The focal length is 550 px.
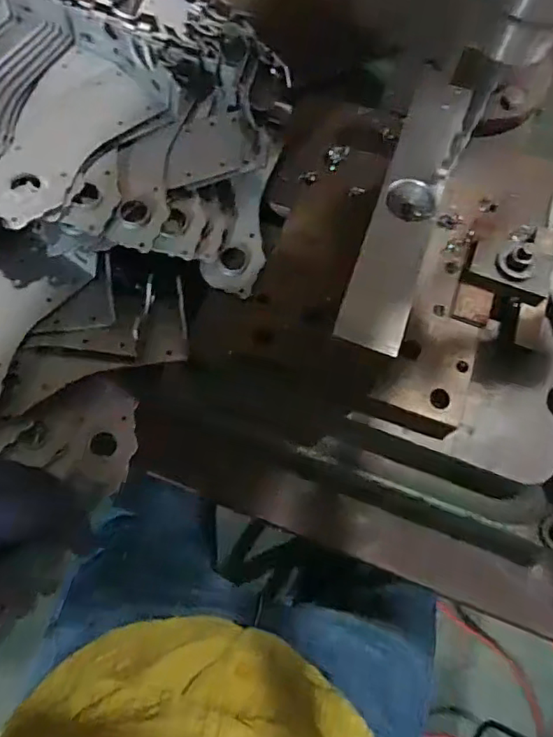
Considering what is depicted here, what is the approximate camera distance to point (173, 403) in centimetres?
48.6

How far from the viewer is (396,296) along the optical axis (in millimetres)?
336

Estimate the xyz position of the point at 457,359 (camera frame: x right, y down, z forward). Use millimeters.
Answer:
(137, -8, 425)

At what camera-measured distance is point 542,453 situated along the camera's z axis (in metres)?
0.431

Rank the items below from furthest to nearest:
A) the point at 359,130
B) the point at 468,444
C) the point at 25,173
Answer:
the point at 359,130 > the point at 468,444 > the point at 25,173

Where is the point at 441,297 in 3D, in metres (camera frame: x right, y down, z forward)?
(0.131, -0.057, 0.440)

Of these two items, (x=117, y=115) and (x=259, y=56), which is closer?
(x=117, y=115)

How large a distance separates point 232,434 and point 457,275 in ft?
0.757

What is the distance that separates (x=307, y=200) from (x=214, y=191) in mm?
80

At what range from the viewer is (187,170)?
45.2 centimetres

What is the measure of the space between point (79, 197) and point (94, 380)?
0.512ft

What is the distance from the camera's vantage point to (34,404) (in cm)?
43.7

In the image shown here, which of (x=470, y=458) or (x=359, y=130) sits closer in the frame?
(x=470, y=458)

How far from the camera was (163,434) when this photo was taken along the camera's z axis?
501 mm

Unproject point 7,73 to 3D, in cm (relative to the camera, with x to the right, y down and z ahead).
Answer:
(-21.8, -23.9, 42.2)

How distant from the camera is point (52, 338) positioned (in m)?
0.440

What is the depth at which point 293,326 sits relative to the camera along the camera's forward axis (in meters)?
0.449

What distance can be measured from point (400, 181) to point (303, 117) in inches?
7.81

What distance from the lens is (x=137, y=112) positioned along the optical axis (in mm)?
440

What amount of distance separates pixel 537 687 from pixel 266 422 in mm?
1015

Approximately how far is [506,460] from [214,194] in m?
0.315

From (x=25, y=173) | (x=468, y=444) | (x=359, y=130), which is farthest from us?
(x=359, y=130)
